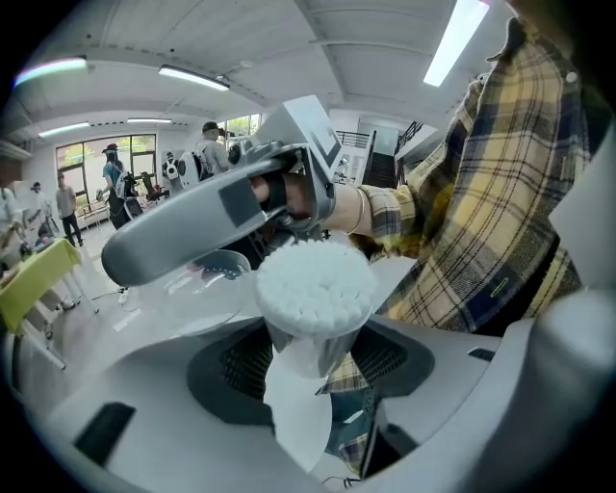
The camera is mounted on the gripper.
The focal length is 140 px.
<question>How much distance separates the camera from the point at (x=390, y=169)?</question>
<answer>About 611.2 cm from the camera.</answer>
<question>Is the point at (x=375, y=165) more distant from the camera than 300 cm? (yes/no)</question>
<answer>yes</answer>
